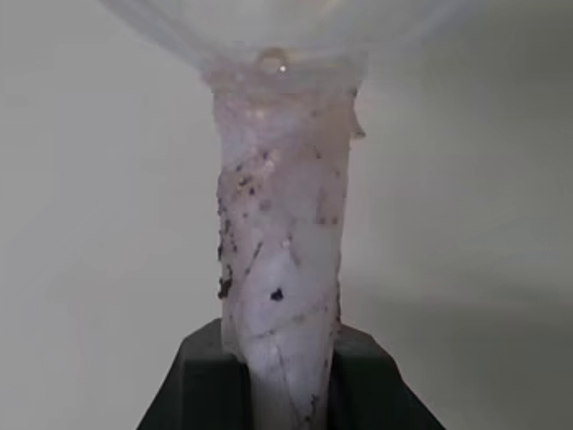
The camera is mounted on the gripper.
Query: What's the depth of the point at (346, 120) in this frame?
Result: 2.9 in, roughly.
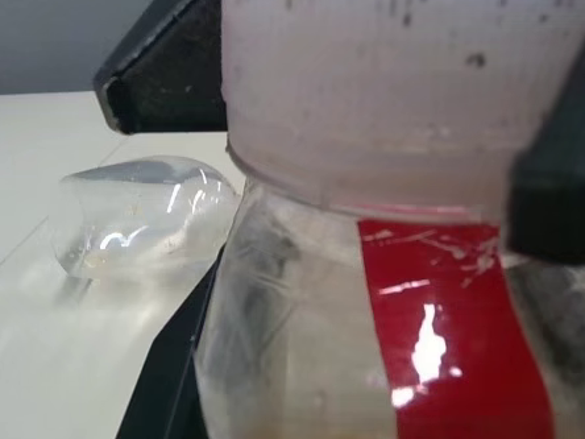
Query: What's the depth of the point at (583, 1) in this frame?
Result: 2.1 in, roughly.
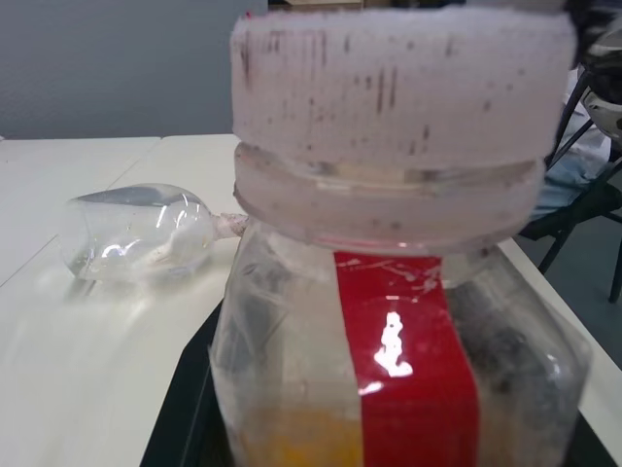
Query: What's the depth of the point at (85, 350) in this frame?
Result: 9.2 in, roughly.
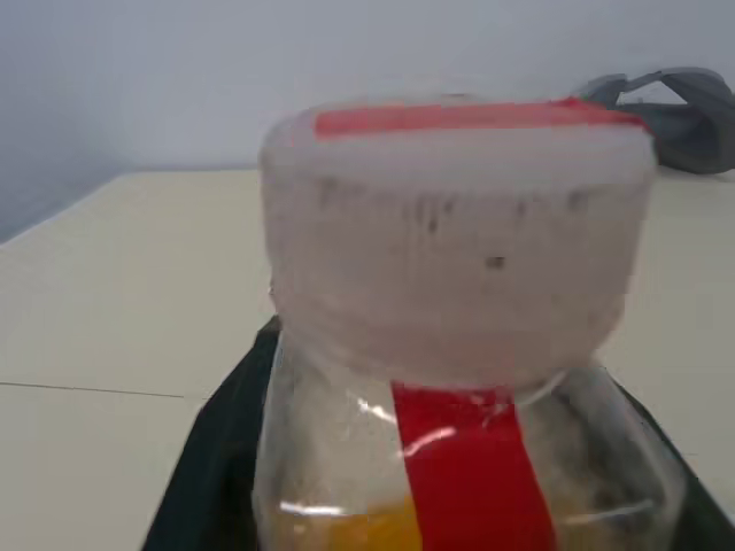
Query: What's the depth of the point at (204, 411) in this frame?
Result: 2.8 in, roughly.
